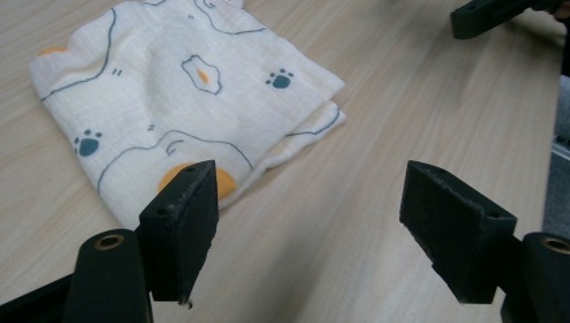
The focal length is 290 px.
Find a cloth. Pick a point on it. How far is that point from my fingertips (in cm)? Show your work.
Where the fingertips would meet: pixel (309, 181), depth: about 11.4 cm
Cloth: pixel (182, 94), depth: about 16.7 cm
Forward = object depth - fingertip depth = 16.7 - 11.4 = 5.3 cm
Right of the fingertips: about -6.9 cm
Down from the fingertips: about -4.6 cm
Straight-line distance = sqrt(forward^2 + right^2 + down^2) = sqrt(5.3^2 + (-6.9)^2 + (-4.6)^2) = 9.8 cm
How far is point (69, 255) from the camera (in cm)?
13.5
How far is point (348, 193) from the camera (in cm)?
16.8
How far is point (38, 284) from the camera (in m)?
0.128
